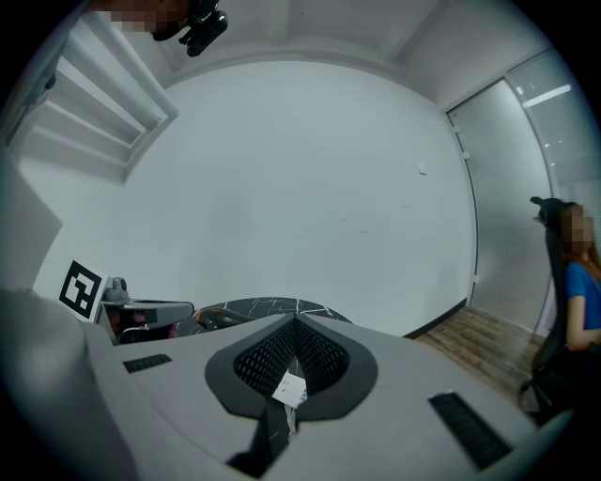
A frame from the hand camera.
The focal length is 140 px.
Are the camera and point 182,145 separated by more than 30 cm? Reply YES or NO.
YES

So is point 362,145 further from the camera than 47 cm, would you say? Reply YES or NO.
YES

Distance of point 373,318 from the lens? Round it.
About 80 cm from the camera.

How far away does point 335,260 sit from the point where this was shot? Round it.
Somewhere near 77 cm.

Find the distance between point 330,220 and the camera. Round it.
Its depth is about 76 cm.

